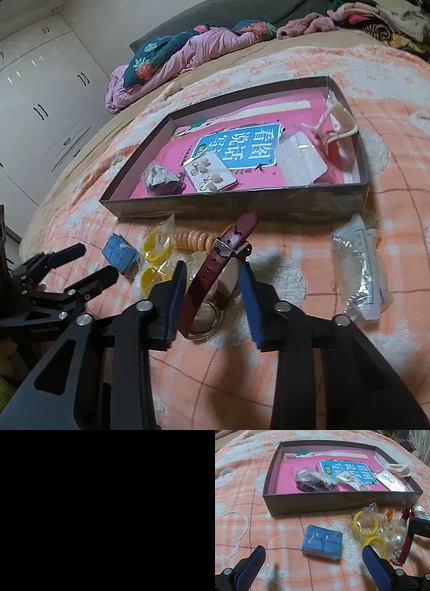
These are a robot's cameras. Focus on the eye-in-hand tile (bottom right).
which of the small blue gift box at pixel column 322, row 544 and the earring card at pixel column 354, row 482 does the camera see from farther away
earring card
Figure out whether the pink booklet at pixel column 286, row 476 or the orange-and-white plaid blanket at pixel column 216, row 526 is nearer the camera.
orange-and-white plaid blanket
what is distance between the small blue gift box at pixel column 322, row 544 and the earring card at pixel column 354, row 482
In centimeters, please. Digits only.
13.8
